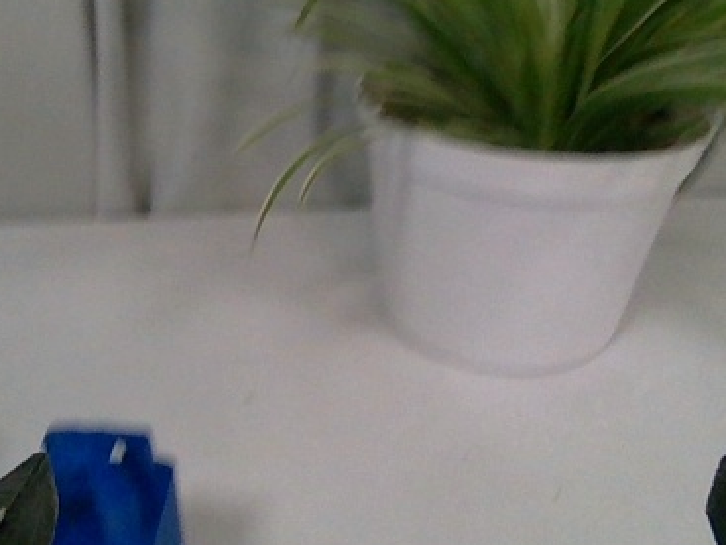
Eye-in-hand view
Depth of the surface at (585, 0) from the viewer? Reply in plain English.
The surface at (585, 0) is at a depth of 13.5 inches.
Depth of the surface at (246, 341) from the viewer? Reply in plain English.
The surface at (246, 341) is at a depth of 17.4 inches.
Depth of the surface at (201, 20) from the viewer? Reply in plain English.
The surface at (201, 20) is at a depth of 19.4 inches.
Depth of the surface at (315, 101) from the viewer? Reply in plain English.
The surface at (315, 101) is at a depth of 21.0 inches.
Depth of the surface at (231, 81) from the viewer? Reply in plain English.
The surface at (231, 81) is at a depth of 20.4 inches.
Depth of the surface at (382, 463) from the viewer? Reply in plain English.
The surface at (382, 463) is at a depth of 14.2 inches.
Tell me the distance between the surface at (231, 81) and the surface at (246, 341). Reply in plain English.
In the real scene, the surface at (231, 81) and the surface at (246, 341) are separated by 7.2 inches, point to point.
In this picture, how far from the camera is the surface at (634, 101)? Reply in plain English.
The estimated depth of the surface at (634, 101) from the camera is 13.5 inches.
